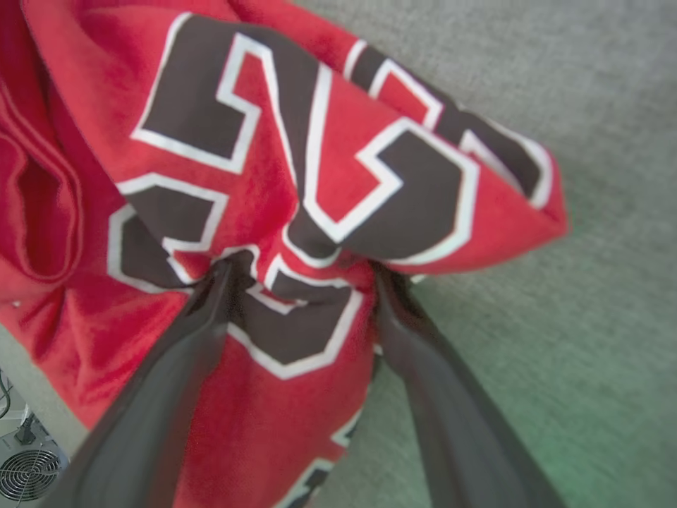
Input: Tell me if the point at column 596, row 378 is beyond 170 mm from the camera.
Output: no
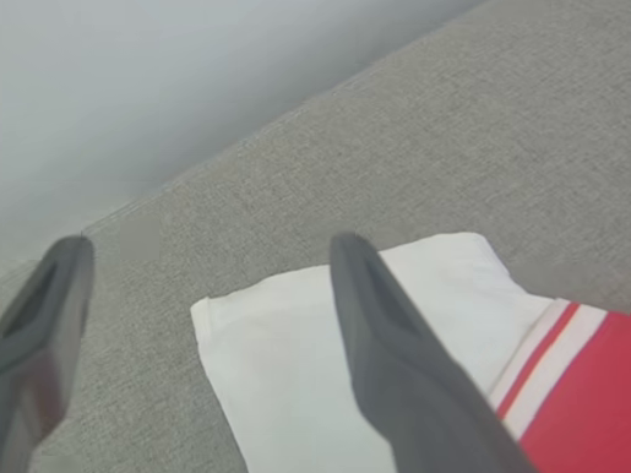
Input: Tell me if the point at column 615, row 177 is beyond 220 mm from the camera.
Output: yes
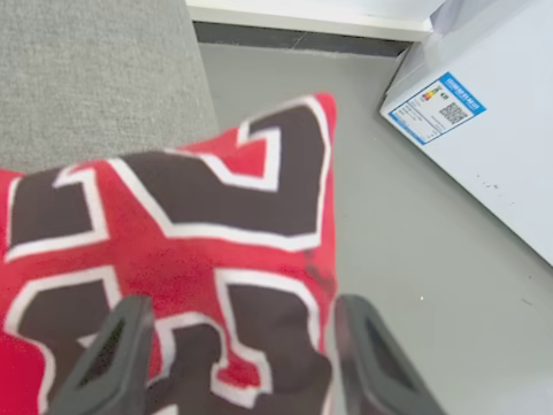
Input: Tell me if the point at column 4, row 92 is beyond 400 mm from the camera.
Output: no
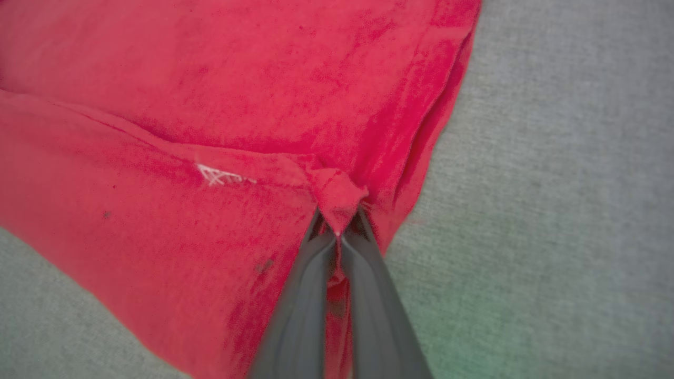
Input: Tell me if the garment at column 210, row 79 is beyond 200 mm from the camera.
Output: no
